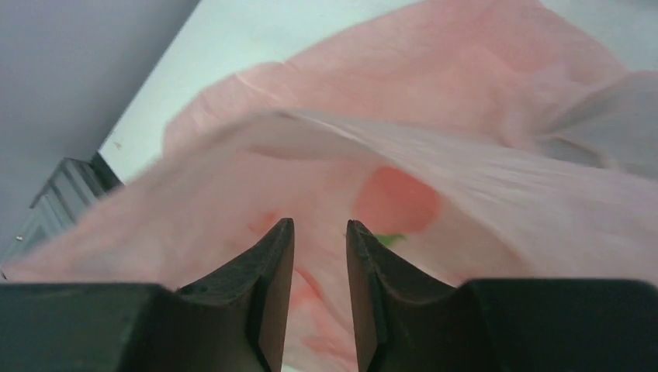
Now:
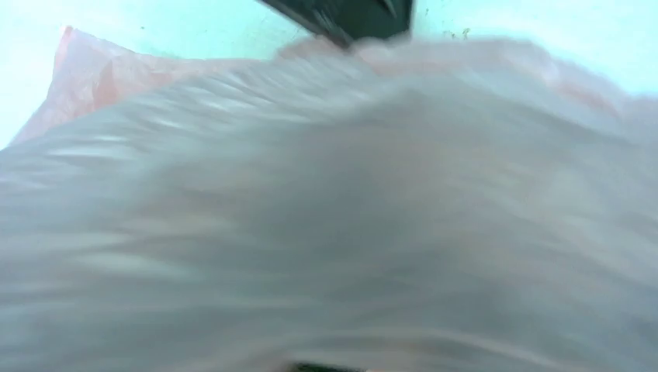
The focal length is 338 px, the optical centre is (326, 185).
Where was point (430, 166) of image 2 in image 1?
out of view
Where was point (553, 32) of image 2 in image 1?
out of view
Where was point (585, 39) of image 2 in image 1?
out of view
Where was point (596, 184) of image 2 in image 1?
out of view
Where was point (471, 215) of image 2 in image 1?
out of view
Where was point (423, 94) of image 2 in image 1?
out of view
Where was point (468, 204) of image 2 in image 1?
out of view
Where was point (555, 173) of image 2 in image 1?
out of view
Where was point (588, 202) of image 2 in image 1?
out of view
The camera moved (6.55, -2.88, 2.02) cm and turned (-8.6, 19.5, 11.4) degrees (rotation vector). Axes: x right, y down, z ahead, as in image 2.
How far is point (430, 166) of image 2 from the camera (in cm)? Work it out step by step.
Match in image 1: out of view, so can't triangulate
Depth by eye ≈ 22.2 cm
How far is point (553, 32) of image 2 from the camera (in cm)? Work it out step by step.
Match in image 1: out of view, so can't triangulate
Depth by eye ≈ 21.9 cm
